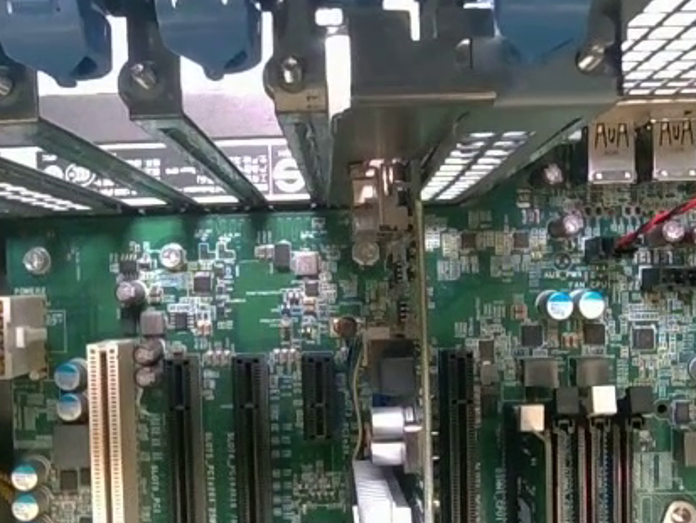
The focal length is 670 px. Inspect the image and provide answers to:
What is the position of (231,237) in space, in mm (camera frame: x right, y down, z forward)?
(-35, -7, 202)

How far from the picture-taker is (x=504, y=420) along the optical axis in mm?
200

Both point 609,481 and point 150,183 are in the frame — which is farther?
point 609,481

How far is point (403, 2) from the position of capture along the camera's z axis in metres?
0.091

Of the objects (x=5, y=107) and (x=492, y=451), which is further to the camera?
(x=492, y=451)

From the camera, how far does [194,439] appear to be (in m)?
0.197

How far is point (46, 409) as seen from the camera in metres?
0.199

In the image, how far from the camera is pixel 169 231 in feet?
0.664

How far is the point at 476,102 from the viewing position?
9.3cm

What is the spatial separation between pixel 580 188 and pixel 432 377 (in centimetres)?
7.2

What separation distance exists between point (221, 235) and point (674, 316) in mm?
140

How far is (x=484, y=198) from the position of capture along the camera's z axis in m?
0.203

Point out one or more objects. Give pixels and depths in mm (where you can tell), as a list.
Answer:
- gpu (388, 446)
- big green motherboard (265, 326): 201 mm

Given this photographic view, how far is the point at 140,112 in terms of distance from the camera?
0.094 meters

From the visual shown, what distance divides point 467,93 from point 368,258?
0.111m

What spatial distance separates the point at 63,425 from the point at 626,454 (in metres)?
0.169

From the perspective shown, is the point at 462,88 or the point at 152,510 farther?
the point at 152,510

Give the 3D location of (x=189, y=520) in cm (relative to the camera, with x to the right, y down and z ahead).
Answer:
(-4.8, 7.9, 19.7)
